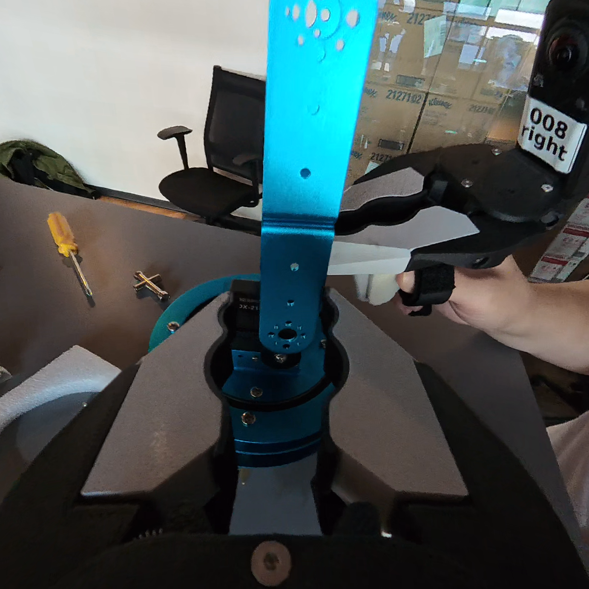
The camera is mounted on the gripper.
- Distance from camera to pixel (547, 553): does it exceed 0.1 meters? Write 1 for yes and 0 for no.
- 0
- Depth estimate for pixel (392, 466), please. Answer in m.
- 0.07 meters.
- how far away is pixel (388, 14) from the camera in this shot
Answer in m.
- 1.95 meters.
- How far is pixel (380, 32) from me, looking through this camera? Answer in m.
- 2.00 meters.
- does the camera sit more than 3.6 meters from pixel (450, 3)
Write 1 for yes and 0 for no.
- 0
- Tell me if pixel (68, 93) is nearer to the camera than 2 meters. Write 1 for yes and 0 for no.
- 0
